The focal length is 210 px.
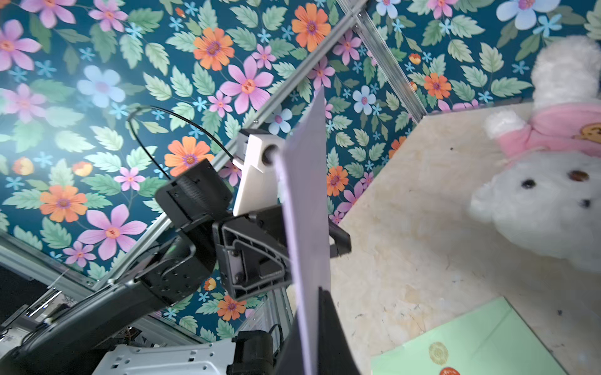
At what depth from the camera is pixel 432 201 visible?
1.519 feet

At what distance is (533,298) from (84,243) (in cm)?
90.5

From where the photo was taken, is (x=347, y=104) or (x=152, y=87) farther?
(x=347, y=104)

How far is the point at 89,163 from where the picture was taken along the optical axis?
0.52m

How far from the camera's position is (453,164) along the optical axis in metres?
0.49

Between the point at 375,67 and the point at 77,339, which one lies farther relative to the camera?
the point at 375,67

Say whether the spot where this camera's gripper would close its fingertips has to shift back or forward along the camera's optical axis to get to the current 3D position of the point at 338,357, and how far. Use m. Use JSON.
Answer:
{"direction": "back", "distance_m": 0.039}

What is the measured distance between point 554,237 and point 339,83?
0.57m

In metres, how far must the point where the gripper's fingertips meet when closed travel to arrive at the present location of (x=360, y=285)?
0.41

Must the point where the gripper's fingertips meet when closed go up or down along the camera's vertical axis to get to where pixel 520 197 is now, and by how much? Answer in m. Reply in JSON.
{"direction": "up", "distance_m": 0.035}

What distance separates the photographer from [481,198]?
0.30 m

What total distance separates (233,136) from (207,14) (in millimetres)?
287

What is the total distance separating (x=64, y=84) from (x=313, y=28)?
62.4 centimetres

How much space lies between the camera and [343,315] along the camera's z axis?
0.44 meters

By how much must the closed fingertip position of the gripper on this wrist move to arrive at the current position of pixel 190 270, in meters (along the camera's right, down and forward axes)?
(-0.140, 0.045, 0.150)

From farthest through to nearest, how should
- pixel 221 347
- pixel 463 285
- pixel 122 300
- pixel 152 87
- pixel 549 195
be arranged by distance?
1. pixel 152 87
2. pixel 221 347
3. pixel 463 285
4. pixel 122 300
5. pixel 549 195

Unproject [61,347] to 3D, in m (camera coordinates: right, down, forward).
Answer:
(-0.297, 0.183, 0.252)

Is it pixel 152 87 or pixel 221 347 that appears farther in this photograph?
pixel 152 87

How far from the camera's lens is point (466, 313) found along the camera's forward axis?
29.8 centimetres

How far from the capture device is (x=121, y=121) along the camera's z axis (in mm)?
524

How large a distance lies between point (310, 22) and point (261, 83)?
0.22 meters

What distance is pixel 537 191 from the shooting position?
238 millimetres

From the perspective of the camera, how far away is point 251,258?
0.555 ft

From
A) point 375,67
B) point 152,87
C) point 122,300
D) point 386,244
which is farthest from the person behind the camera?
point 375,67

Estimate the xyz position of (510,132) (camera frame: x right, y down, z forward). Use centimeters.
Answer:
(28.8, -6.7, 30.3)

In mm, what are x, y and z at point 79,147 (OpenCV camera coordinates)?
(-558, -80, 508)

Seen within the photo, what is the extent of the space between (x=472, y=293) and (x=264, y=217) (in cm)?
32.4
